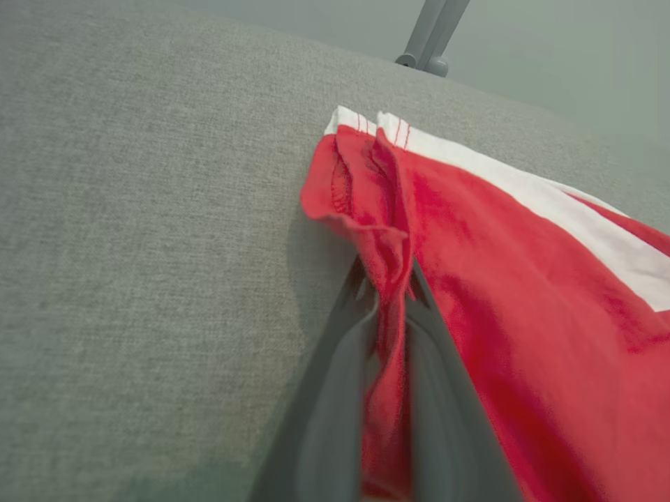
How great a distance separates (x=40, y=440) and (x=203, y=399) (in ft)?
0.132

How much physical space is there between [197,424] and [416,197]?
11.1 cm

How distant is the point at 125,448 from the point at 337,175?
0.116 meters

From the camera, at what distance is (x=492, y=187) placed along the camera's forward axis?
16.0 centimetres

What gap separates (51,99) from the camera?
151 millimetres

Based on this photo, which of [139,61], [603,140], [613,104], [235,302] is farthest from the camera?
[613,104]

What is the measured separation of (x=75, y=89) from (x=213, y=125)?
6.0 cm

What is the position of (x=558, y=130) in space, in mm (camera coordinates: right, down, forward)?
(189, -103, 264)

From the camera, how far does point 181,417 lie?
104 millimetres

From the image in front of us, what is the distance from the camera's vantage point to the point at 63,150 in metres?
0.139

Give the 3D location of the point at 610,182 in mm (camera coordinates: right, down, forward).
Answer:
(212, -53, 237)

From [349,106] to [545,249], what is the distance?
0.133 meters

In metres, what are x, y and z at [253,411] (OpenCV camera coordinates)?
(-0.024, 0.049, 0.108)

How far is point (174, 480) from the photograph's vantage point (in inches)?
3.81

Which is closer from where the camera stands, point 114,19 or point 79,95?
point 79,95

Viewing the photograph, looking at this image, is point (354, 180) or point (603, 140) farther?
point (603, 140)

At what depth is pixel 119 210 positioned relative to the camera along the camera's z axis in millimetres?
131

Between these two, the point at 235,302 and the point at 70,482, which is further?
the point at 235,302

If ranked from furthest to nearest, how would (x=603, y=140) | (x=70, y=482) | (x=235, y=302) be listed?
(x=603, y=140)
(x=235, y=302)
(x=70, y=482)

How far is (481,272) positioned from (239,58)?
0.592 ft

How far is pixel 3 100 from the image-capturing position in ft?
0.478

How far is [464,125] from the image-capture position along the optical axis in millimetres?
223

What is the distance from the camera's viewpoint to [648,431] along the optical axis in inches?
4.52
